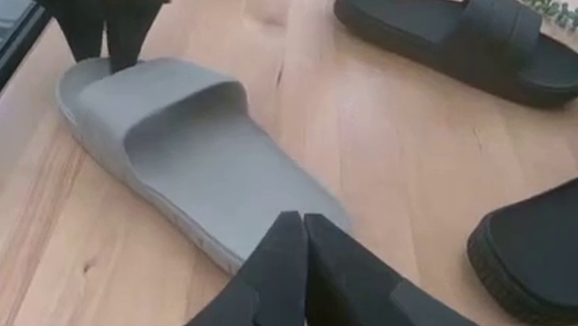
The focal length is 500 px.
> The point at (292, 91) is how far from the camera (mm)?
approximately 430 mm
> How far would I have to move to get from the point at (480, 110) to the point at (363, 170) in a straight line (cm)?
approximately 13.6 cm
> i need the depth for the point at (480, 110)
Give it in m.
approximately 0.436 m
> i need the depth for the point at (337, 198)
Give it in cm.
approximately 35.1 cm
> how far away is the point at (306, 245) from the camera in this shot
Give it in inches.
approximately 3.5 in
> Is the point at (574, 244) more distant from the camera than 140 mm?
yes
